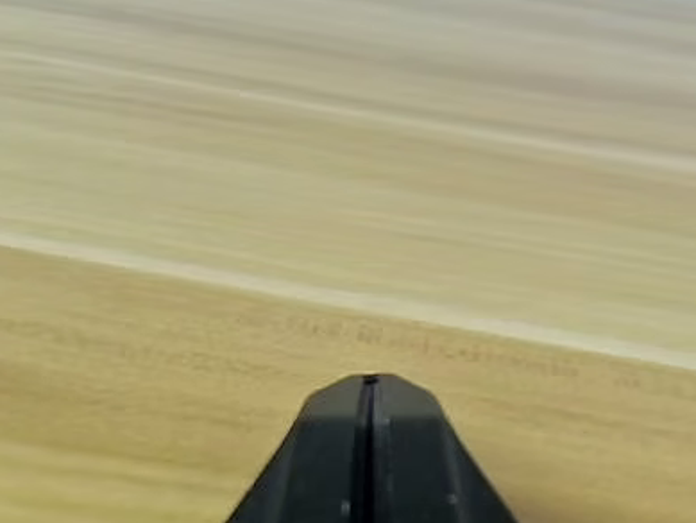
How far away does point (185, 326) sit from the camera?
0.138 meters

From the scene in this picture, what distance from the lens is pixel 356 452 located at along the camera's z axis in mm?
69

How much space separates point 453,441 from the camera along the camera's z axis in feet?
0.225

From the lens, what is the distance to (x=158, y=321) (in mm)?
139

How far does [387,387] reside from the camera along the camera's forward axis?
8.1 cm

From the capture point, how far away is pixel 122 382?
0.127 m

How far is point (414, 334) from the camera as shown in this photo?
0.142 metres

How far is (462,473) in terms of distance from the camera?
6.3 cm

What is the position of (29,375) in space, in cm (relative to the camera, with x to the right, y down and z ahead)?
(-7.3, 2.6, 12.4)

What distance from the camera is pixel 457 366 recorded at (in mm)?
135
